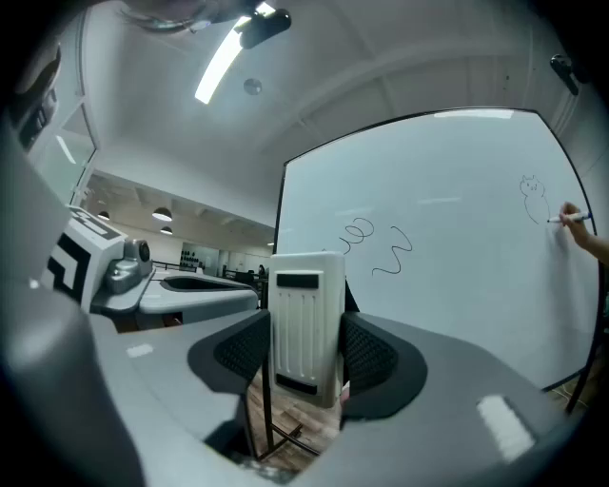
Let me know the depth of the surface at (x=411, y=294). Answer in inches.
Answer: That's 11 in.
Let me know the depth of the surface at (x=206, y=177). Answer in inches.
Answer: That's 81 in.
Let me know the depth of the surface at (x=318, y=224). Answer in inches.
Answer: That's 19 in.
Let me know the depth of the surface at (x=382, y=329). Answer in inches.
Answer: That's 2 in.
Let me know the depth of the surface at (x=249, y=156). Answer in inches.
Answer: That's 99 in.
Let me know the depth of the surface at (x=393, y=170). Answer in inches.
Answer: That's 15 in.
